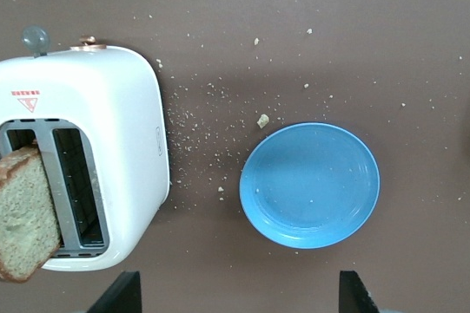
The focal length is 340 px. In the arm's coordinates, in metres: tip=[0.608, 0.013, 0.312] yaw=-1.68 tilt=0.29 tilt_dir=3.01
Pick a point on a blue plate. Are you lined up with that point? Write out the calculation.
Blue plate: pixel (310, 178)
Going straight down, the gripper lands at: (255, 111)
Offset right in the image ≈ 0.077 m
Offset up in the image ≈ -0.098 m
Image right, in the arm's axes = (cos(yaw), sin(yaw)) = (cos(-1.68), sin(-1.68)) = (-0.109, -0.994)
Image up, in the arm's axes = (-sin(yaw), cos(yaw)) = (0.994, -0.109)
Move = offset right × image right + offset up × image up = 0.077 × (-0.109, -0.994) + (-0.098) × (0.994, -0.109) = (-0.106, -0.066) m
Target = tip + move = (0.608, 0.013) + (-0.106, -0.066) = (0.502, -0.053) m
Distance to move = √((-0.106)² + (-0.066)²) = 0.125 m
Lined up (within 0.02 m)? 0.125 ≥ 0.02, so no
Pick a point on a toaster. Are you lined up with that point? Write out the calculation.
Toaster: pixel (87, 100)
Going straight down, the gripper lands at: (255, 111)
Offset right in the image ≈ -0.143 m
Offset up in the image ≈ 0.055 m
Image right, in the arm's axes = (cos(yaw), sin(yaw)) = (cos(-1.68), sin(-1.68)) = (-0.109, -0.994)
Image up, in the arm's axes = (-sin(yaw), cos(yaw)) = (0.994, -0.109)
Move = offset right × image right + offset up × image up = -0.143 × (-0.109, -0.994) + 0.055 × (0.994, -0.109) = (0.070, 0.136) m
Target = tip + move = (0.608, 0.013) + (0.070, 0.136) = (0.678, 0.149) m
Distance to move = √(0.070² + 0.136²) = 0.153 m
Lined up (within 0.02 m)? 0.153 ≥ 0.02, so no
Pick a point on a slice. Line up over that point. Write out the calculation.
Slice: pixel (21, 238)
Going straight down, the gripper lands at: (255, 111)
Offset right in the image ≈ -0.205 m
Offset up in the image ≈ -0.058 m
Image right, in the arm's axes = (cos(yaw), sin(yaw)) = (cos(-1.68), sin(-1.68)) = (-0.109, -0.994)
Image up, in the arm's axes = (-sin(yaw), cos(yaw)) = (0.994, -0.109)
Move = offset right × image right + offset up × image up = -0.205 × (-0.109, -0.994) + (-0.058) × (0.994, -0.109) = (-0.035, 0.210) m
Target = tip + move = (0.608, 0.013) + (-0.035, 0.210) = (0.573, 0.223) m
Distance to move = √((-0.035)² + 0.210²) = 0.213 m
Lined up to begin with (within 0.02 m)? 0.213 ≥ 0.02, so no
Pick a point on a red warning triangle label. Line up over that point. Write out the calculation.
Red warning triangle label: pixel (29, 103)
Going straight down, the gripper lands at: (255, 111)
Offset right in the image ≈ -0.192 m
Offset up in the image ≈ 0.054 m
Image right, in the arm's axes = (cos(yaw), sin(yaw)) = (cos(-1.68), sin(-1.68)) = (-0.109, -0.994)
Image up, in the arm's axes = (-sin(yaw), cos(yaw)) = (0.994, -0.109)
Move = offset right × image right + offset up × image up = -0.192 × (-0.109, -0.994) + 0.054 × (0.994, -0.109) = (0.075, 0.185) m
Target = tip + move = (0.608, 0.013) + (0.075, 0.185) = (0.683, 0.198) m
Distance to move = √(0.075² + 0.185²) = 0.200 m
Lined up to begin with (within 0.02 m)? 0.200 ≥ 0.02, so no
